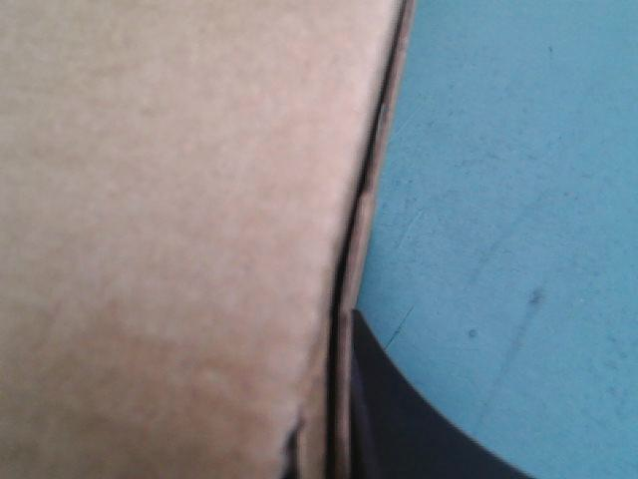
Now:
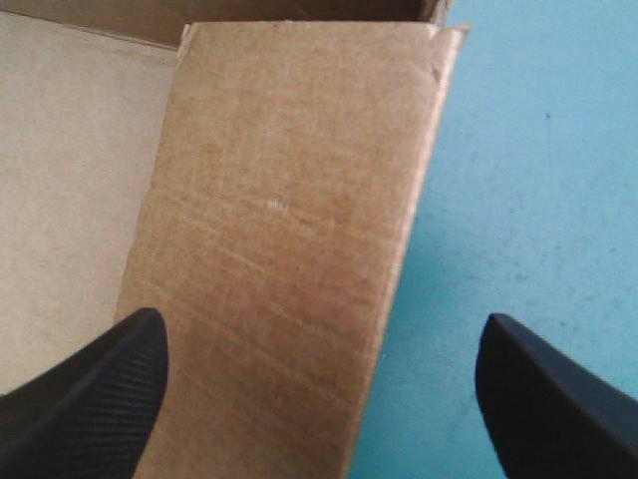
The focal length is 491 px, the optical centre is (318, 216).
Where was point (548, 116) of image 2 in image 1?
[552, 52]
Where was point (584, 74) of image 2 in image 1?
[576, 28]
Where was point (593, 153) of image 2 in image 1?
[585, 77]
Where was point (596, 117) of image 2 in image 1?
[586, 54]
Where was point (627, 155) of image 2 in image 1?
[610, 80]
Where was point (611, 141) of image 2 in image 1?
[598, 70]
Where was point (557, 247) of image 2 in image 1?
[561, 139]
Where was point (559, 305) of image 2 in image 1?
[564, 180]
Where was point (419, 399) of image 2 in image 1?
[449, 247]
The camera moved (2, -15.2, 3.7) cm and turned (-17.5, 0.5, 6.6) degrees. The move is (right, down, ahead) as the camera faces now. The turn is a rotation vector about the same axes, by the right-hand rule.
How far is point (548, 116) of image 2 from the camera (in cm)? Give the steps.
Same point in image 1: (552, 52)
Lens distortion: small
Corrected for the turn = (552, 52) rotated by (17.5, -0.5, -6.6) degrees = (555, -172)
Shift in y = -172 − 116 = -288 px
Pixels from centre = -172 − 216 = -388 px
Depth = (focal length × move down − pixels from centre × move ahead) ÷ shift = (491 × (-15.2) − (-388) × 3.7) ÷ (-288) = (-7463.2 − (-1435.6)) ÷ (-288) = -6027.6 ÷ (-288) = 20.9 cm
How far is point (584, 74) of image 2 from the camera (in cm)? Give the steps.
Same point in image 1: (576, 28)
Lens distortion: small
Corrected for the turn = (576, 28) rotated by (17.5, -0.5, -6.6) degrees = (585, -209)
Shift in y = -209 − 74 = -283 px
Pixels from centre = -209 − 216 = -425 px
Depth = (focal length × move down − pixels from centre × move ahead) ÷ shift = (491 × (-15.2) − (-425) × 3.7) ÷ (-283) = (-7463.2 − (-1572.5)) ÷ (-283) = -5890.7 ÷ (-283) = 20.8 cm
